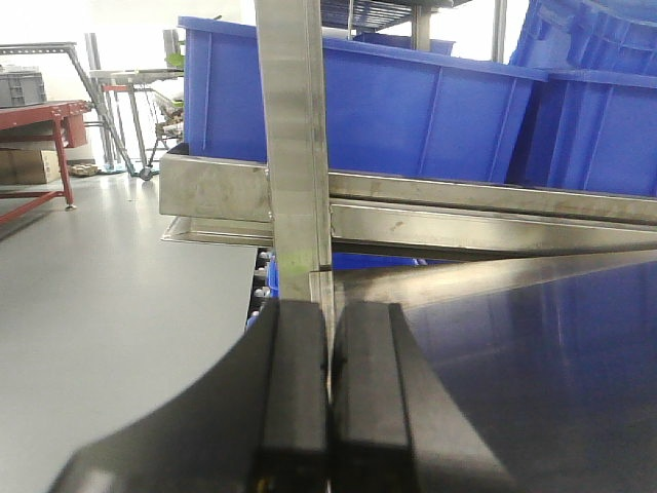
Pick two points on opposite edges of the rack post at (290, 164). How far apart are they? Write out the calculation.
Physical span: about 6.0 cm
Edge pixels: (268, 166), (326, 162)
Span in pixels = sqrt((326 - 268)^2 + (166 - 162)^2) = 58 px
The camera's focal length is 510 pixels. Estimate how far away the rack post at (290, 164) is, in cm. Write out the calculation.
Depth = focal length * physical span / span in pixels = 510 * 6.0 / 58 = 52.8 cm
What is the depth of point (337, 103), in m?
0.63
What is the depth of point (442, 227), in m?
0.56
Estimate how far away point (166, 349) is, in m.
1.59
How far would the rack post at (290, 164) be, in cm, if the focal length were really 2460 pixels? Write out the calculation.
Depth = focal length * physical span / span in pixels = 2460 * 6.0 / 58 = 254.5 cm
